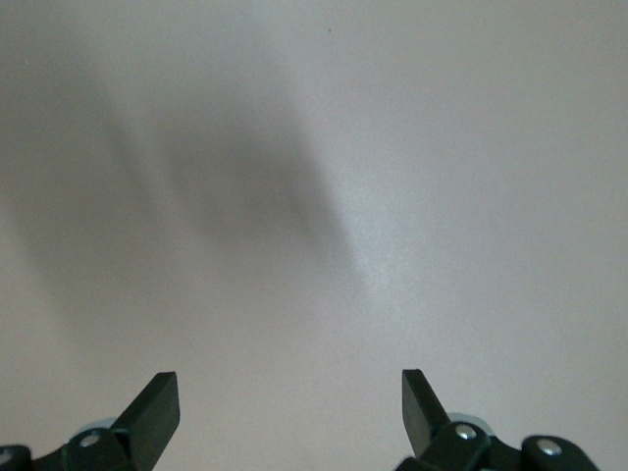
<question>What's the distance from my viewpoint to the point at (17, 49) (cm)?</question>
<answer>~33.4 cm</answer>
<question>what is distance of the point at (295, 223) to the camera
(in cm)</question>
<answer>~34.6 cm</answer>
<question>Estimate how far from the lens the point at (609, 290) is. (in cm)</question>
<answer>~34.5 cm</answer>
<question>If I'm looking through this camera, how far away is the point at (273, 372) (cm)?</question>
<answer>~36.1 cm</answer>
<question>How far off is the point at (273, 226) from whoever took this picture (cm)?</question>
<answer>~34.7 cm</answer>
